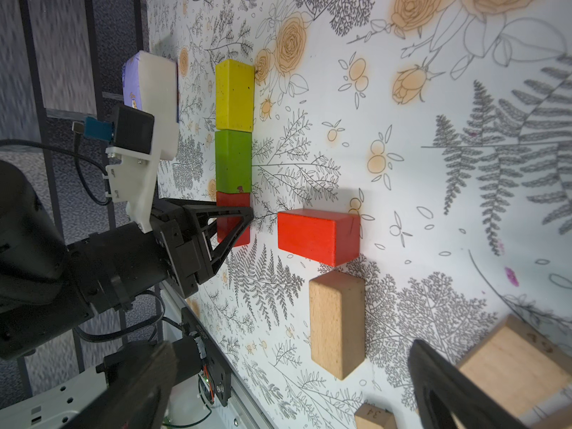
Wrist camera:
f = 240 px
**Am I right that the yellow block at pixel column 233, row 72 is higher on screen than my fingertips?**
yep

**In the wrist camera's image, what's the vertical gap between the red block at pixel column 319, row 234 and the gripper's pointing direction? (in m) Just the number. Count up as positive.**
0.004

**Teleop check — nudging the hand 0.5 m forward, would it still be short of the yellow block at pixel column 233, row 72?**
nope

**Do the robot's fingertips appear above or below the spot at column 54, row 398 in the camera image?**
above

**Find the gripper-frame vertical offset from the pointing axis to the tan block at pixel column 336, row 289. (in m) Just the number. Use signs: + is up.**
-0.024

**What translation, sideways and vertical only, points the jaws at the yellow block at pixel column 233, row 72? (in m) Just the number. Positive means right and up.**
[-0.055, 0.100]

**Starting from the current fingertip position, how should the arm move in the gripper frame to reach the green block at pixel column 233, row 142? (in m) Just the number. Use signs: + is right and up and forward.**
[-0.059, 0.041, 0.191]

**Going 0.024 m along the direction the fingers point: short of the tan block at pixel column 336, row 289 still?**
yep

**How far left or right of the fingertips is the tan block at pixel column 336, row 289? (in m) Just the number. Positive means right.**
0.031

